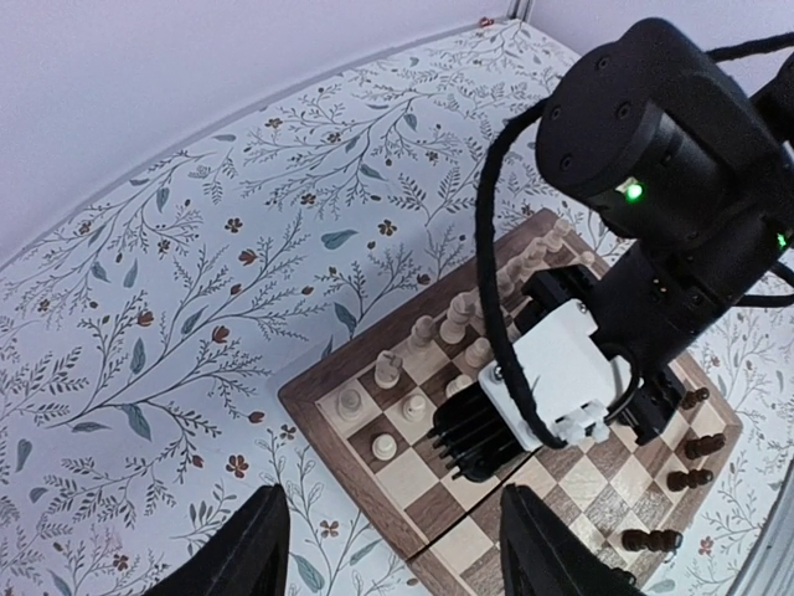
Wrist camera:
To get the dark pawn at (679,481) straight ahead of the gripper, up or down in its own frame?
Move down.
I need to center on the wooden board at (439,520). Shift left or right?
Right, no doubt.
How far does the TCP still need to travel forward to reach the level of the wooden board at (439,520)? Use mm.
95 mm more.
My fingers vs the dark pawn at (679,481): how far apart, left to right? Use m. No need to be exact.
Estimate: 0.22 m right.
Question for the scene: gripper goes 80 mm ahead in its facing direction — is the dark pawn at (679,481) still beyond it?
Yes
